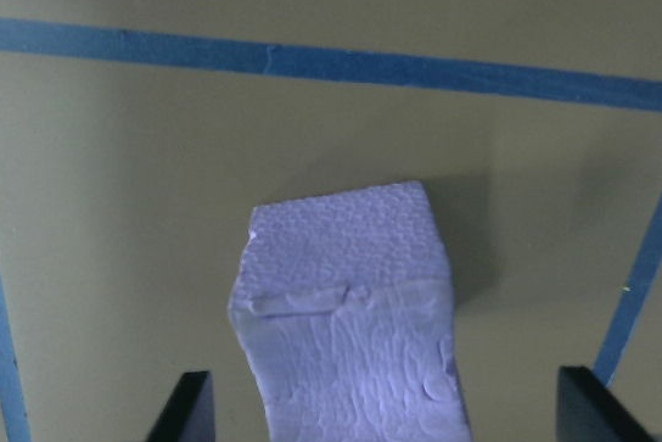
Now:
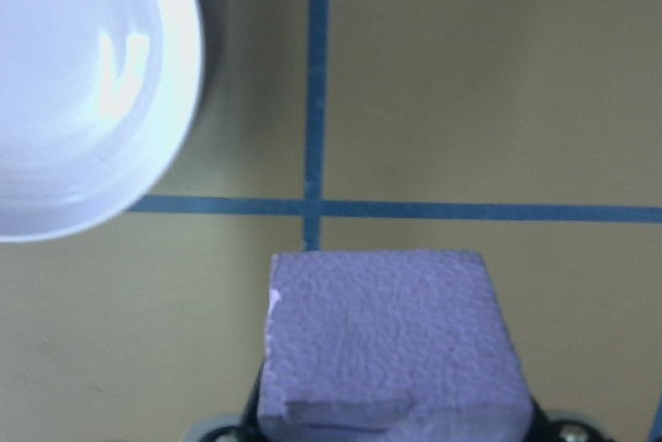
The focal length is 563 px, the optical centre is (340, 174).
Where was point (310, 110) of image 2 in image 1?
out of view
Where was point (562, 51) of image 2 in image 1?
out of view
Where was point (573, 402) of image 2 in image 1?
hidden
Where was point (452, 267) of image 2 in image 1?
moved
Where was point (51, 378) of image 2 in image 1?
out of view
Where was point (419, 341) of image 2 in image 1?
moved
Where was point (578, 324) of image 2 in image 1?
hidden
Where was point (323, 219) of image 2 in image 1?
out of view
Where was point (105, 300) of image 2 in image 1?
out of view
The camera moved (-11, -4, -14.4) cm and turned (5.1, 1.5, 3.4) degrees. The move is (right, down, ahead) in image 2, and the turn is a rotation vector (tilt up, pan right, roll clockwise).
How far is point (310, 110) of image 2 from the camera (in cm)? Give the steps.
Same point in image 1: out of view, so can't triangulate
Depth by eye ≈ 29.0 cm
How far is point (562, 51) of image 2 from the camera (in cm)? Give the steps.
Same point in image 1: out of view, so can't triangulate
Depth by eye ≈ 28.9 cm
